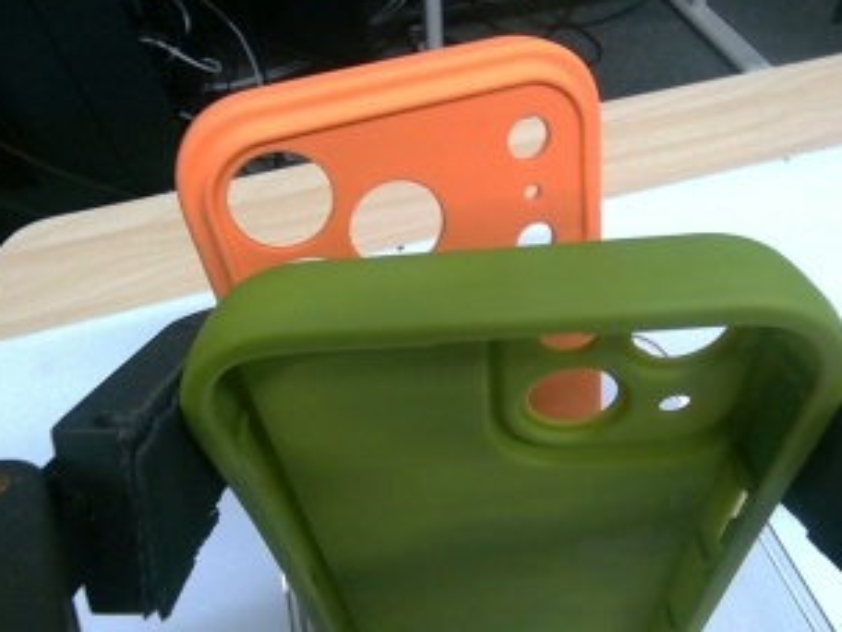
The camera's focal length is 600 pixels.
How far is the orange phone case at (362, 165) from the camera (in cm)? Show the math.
Real span: about 7.1 cm
Edges: (179, 193), (598, 130)
Span in pixels = sqrt((598 - 179)^2 + (193 - 130)^2) = 424 px
Distance from the camera = focal length * real span / span in pixels = 600 * 7.1 / 424 = 10.0 cm
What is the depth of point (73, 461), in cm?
6.5
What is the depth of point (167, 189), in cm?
123.1
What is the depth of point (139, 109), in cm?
111.1
